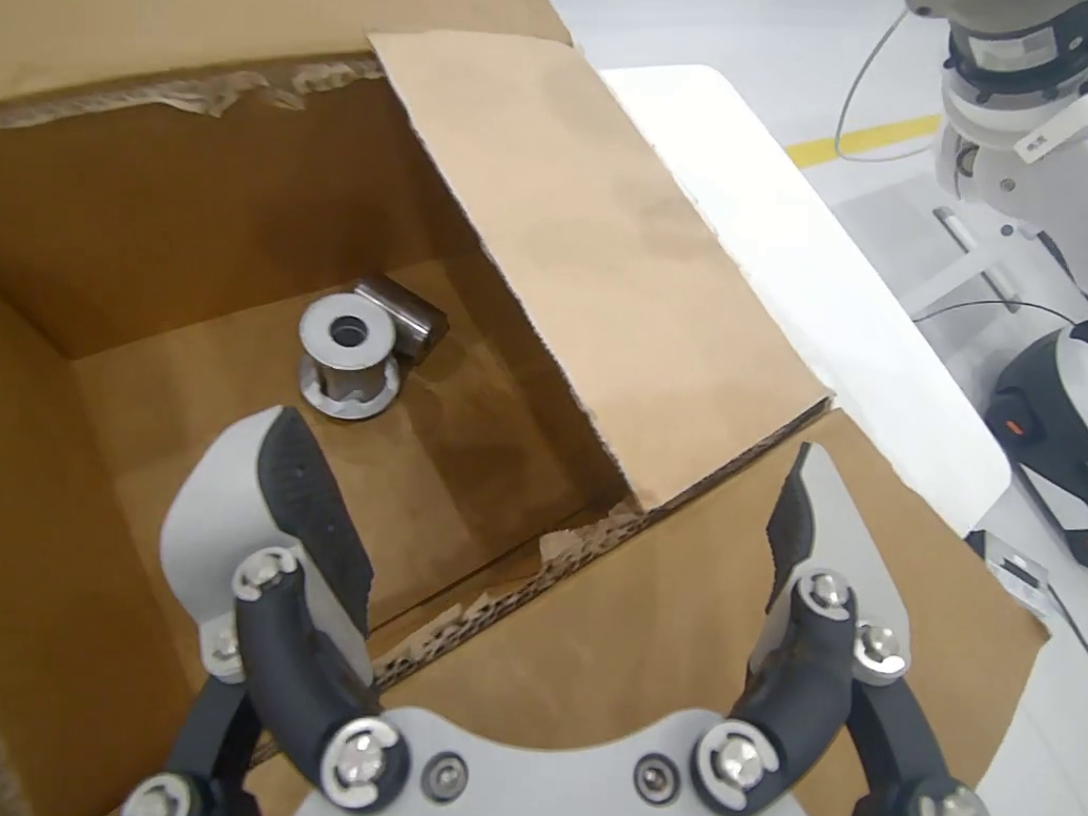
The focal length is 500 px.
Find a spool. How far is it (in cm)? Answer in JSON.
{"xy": [350, 371], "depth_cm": 26.2}
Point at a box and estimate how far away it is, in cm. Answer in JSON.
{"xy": [154, 113], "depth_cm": 18.2}
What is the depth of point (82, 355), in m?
0.264
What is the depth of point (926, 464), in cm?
46.5
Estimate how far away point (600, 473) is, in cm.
33.9
